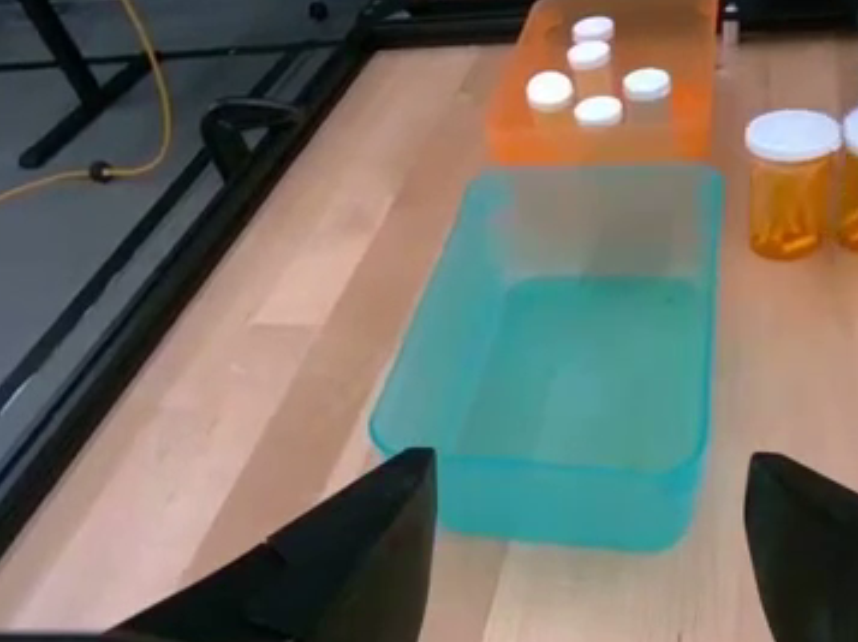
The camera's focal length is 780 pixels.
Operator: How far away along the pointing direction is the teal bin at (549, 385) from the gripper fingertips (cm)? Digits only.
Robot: 26.0
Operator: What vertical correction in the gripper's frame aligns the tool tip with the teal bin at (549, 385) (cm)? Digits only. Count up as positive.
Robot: -8.9
